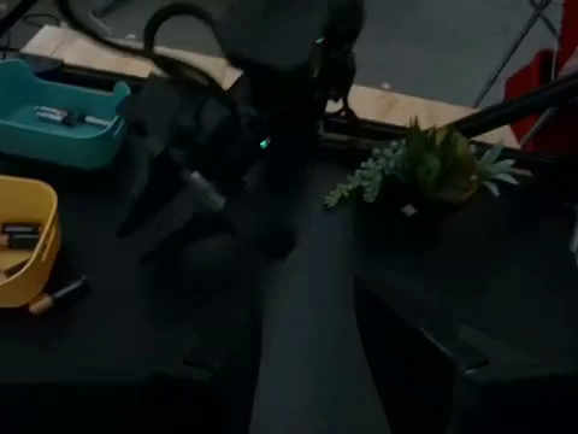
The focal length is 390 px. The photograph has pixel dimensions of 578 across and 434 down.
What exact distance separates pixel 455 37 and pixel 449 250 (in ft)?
8.718

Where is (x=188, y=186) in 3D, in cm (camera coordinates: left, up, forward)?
(7.7, 2.3, 29.3)

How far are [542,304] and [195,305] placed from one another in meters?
0.375

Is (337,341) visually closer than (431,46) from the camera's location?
Yes

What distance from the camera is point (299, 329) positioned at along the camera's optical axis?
1.192 feet

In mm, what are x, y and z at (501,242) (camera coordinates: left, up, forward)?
(-258, -32, 483)

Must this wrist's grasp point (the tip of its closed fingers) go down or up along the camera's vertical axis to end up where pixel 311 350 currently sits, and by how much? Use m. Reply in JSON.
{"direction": "down", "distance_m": 0.101}

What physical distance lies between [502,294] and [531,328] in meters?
0.042

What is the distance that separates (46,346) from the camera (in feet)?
1.012

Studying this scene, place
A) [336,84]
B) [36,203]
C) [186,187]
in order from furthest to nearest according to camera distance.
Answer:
1. [336,84]
2. [36,203]
3. [186,187]

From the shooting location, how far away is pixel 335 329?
37.1 centimetres

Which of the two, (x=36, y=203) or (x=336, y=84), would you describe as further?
(x=336, y=84)

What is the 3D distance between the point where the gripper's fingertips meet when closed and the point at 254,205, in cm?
16.9

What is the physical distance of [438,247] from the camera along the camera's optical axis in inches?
18.06

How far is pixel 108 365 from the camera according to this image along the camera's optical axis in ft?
1.016

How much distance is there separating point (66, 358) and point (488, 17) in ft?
11.415

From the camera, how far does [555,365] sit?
394mm

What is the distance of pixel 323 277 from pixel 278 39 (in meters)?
0.242

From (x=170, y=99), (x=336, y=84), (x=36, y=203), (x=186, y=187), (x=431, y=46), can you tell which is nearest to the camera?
(x=170, y=99)

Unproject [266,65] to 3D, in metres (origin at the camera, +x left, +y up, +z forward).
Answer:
(0.014, 0.094, 0.243)

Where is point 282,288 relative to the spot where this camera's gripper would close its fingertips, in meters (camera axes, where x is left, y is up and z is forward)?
(0.012, -0.051, 0.276)

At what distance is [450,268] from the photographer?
1.454ft

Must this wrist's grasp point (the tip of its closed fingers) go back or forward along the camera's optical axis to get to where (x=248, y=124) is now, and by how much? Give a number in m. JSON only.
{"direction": "forward", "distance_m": 0.181}

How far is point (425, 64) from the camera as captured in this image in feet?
7.684

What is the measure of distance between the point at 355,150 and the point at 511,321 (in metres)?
0.263

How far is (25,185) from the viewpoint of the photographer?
1.089 ft

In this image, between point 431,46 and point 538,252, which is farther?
point 431,46
